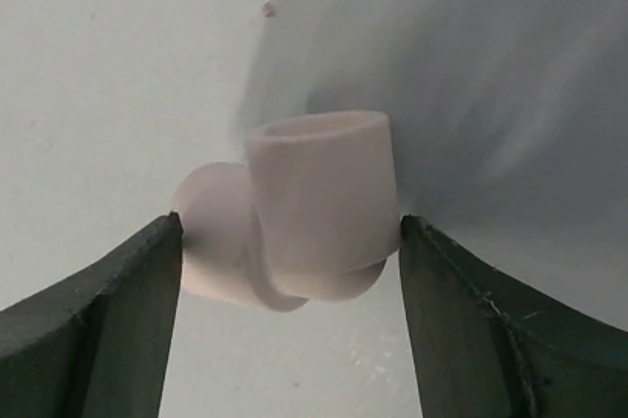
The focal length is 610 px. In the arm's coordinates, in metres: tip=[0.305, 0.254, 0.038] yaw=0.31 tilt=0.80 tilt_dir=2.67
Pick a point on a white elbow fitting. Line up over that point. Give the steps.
White elbow fitting: pixel (286, 229)
Going straight down, the gripper lands at: (290, 224)
Offset right in the picture ≈ 0.007 m
Offset up in the picture ≈ 0.005 m
Picture right, in the arm's axes = (cos(yaw), sin(yaw)) = (cos(0.31), sin(0.31)) = (0.952, 0.305)
Picture up, in the arm's axes = (-sin(yaw), cos(yaw)) = (-0.305, 0.952)
Move = offset right × picture right + offset up × picture up = 0.007 × (0.952, 0.305) + 0.005 × (-0.305, 0.952) = (0.005, 0.007) m
Target = tip + move = (0.305, 0.254) + (0.005, 0.007) = (0.310, 0.261) m
Distance to move = √(0.005² + 0.007²) = 0.009 m
Lined up before the move (within 0.02 m)? 0.009 < 0.02, so yes
